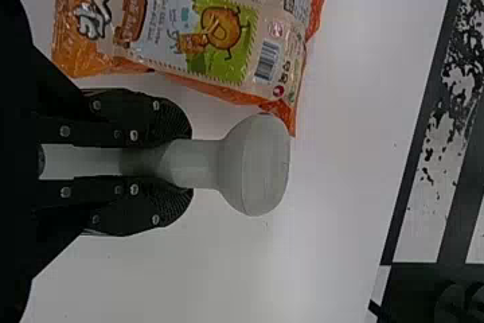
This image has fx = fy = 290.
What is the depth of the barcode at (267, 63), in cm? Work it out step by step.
Physical size ≈ 3.2 cm
Edges: (263, 79), (273, 43)
Size in pixels = √((273 − 263)² + (79 − 43)²) = 37 px
Depth = focal length × physical size ÷ size in pixels = 290 × 3.2 ÷ 37 = 25.1 cm
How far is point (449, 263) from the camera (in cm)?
186.9
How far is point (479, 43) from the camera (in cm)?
167.1
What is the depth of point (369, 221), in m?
0.441
